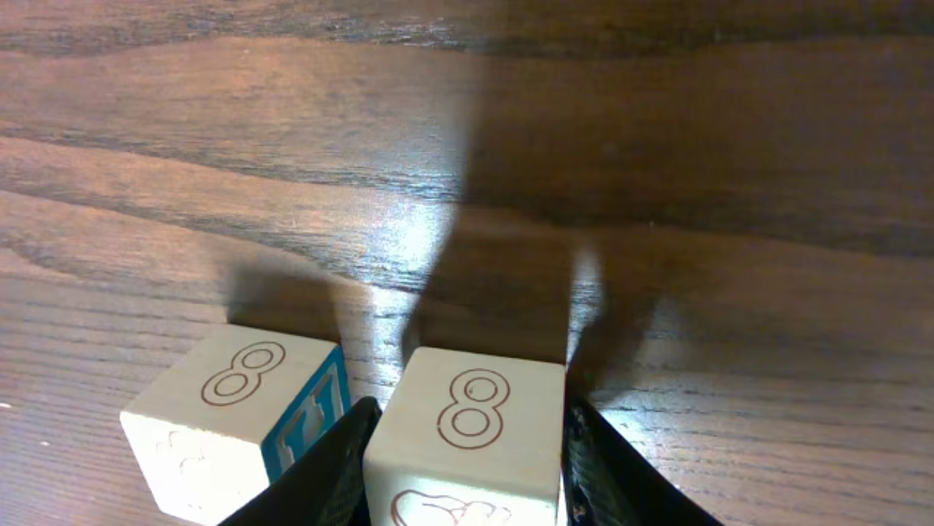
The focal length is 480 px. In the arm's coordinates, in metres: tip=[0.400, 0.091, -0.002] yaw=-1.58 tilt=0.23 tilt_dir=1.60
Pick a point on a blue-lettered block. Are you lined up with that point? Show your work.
Blue-lettered block: at (235, 411)
Spot straight below the gripper: (471, 403)
Gap right in the picture ≈ -0.039 m
Gap up in the picture ≈ 0.011 m
Picture right, in the arm's axes = (cos(yaw), sin(yaw)) = (cos(-1.58), sin(-1.58)) = (-0.009, -1.000)
Picture up, in the arm's axes = (-sin(yaw), cos(yaw)) = (1.000, -0.009)
Move = gap right * picture right + gap up * picture up = -0.039 * (-0.009, -1.000) + 0.011 * (1.000, -0.009) = (0.011, 0.039) m
New position = tip + move = (0.400, 0.091) + (0.011, 0.039) = (0.411, 0.130) m
Distance to move = sqrt(0.011^2 + 0.039^2) = 0.041 m
Lined up (within 0.02 m)? 0.041 >= 0.02, so no
